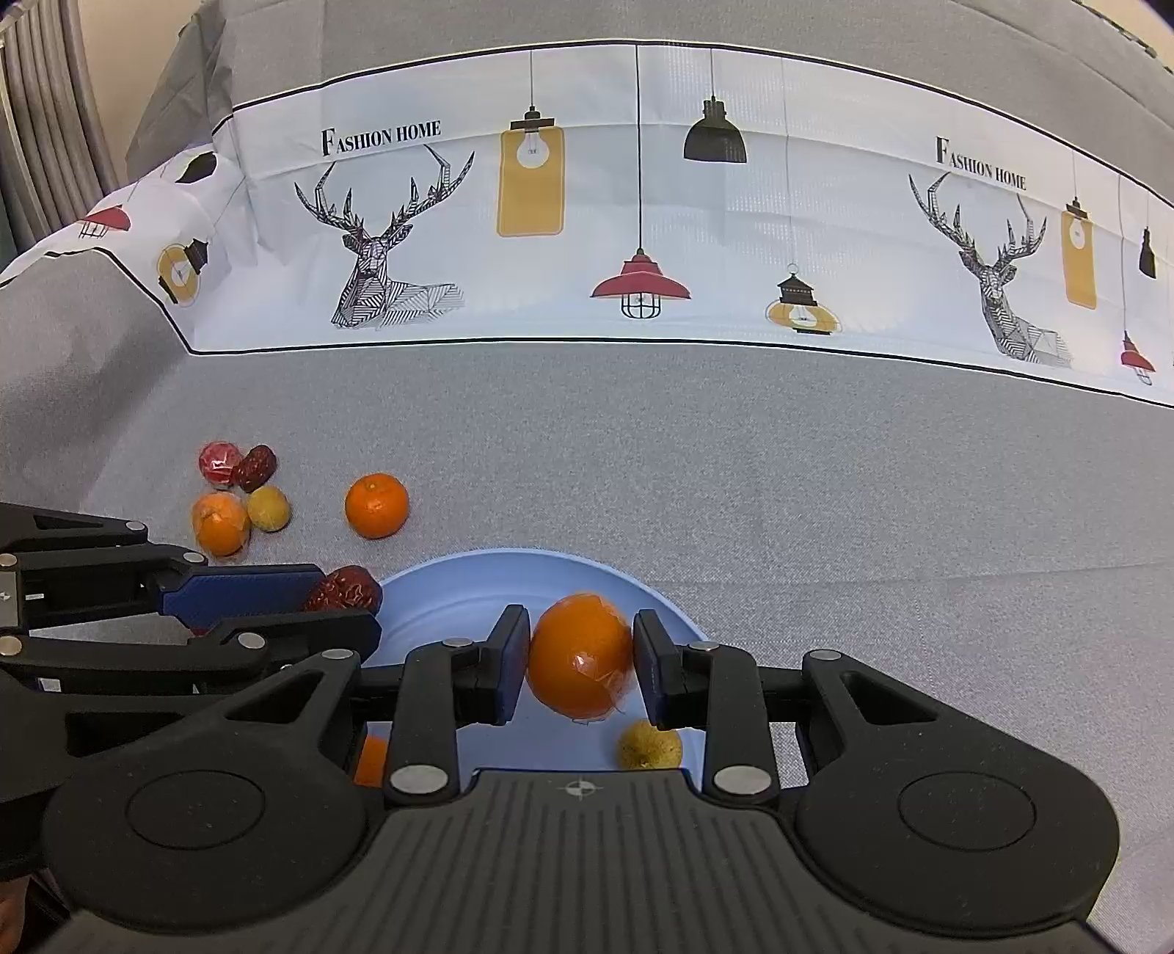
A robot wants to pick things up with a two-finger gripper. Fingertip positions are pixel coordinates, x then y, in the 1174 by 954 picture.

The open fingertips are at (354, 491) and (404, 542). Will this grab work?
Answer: Yes

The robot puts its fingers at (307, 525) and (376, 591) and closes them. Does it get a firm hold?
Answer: No

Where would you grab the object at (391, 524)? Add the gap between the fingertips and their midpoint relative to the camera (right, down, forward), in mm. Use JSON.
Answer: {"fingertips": [[337, 536], [424, 490]], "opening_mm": 57, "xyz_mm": [-115, 11, 298]}

